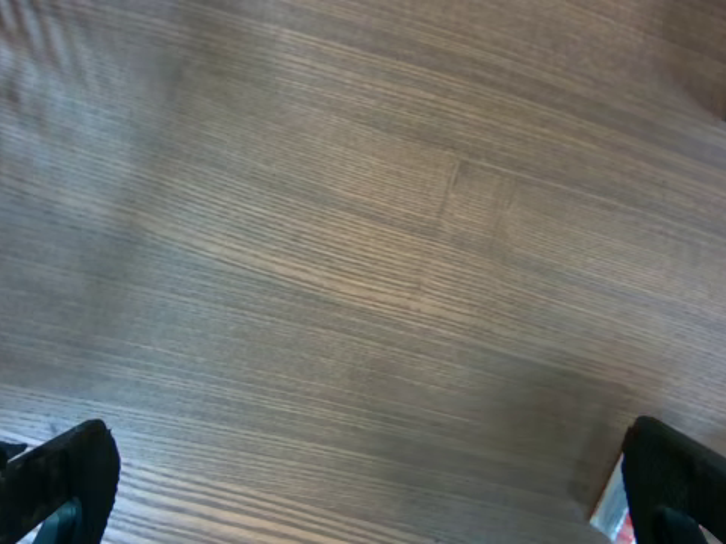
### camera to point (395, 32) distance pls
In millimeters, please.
288 millimeters.

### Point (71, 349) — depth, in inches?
10.7 inches from the camera.

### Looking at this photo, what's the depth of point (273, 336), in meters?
Looks like 0.283 meters.

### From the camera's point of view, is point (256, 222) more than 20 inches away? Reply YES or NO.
NO.

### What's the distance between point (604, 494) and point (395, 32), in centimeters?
Approximately 31.3 centimeters.

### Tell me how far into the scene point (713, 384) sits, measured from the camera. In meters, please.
The camera is 0.316 meters from point (713, 384).

